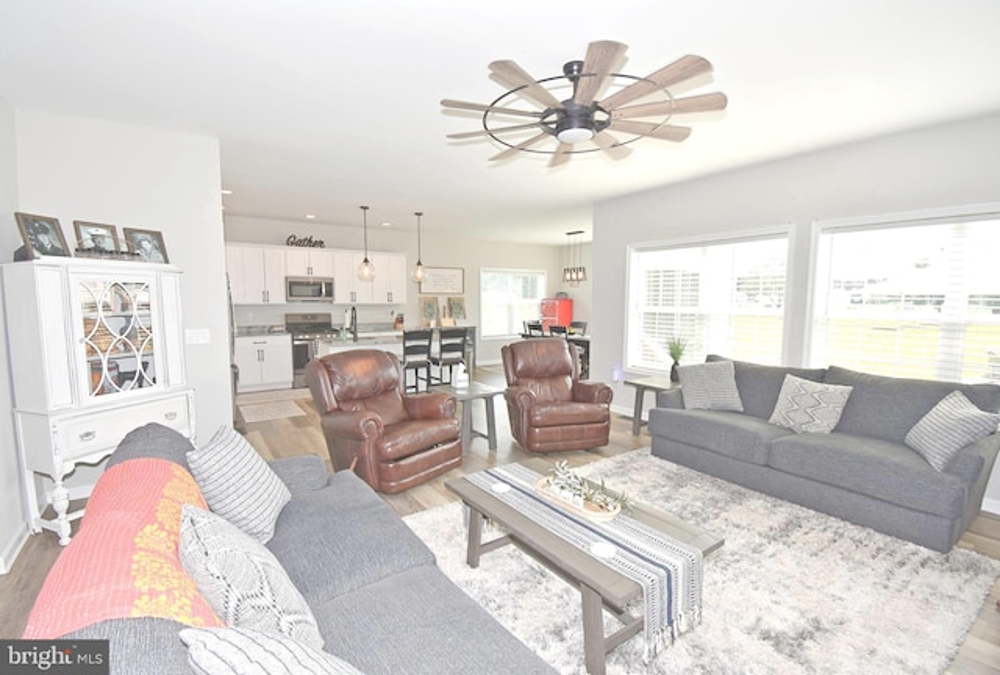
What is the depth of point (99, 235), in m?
3.12
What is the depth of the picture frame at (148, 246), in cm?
328.9
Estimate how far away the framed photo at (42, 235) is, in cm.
277.5
